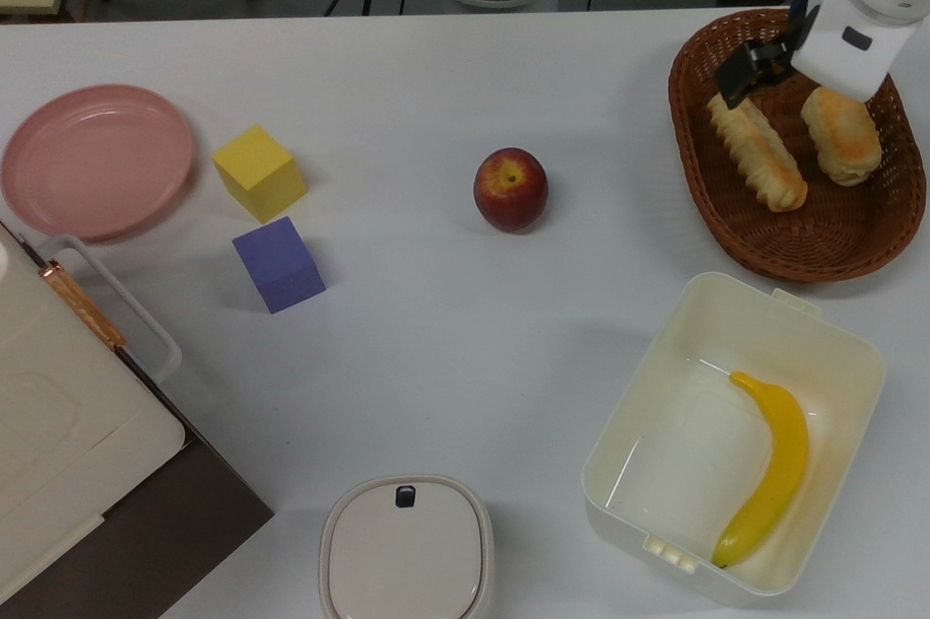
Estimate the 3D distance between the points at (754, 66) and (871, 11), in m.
0.120
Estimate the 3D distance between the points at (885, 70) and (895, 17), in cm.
3.5
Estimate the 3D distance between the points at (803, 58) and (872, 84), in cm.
5.3
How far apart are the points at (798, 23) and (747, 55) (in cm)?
4.6
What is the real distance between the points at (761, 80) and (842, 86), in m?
0.138
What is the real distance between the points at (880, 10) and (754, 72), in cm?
13.1
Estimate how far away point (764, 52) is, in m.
0.733
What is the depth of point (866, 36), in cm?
63.4
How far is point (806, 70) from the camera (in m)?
0.647
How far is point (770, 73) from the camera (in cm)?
77.3
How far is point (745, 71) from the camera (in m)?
0.741
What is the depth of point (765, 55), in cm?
73.3
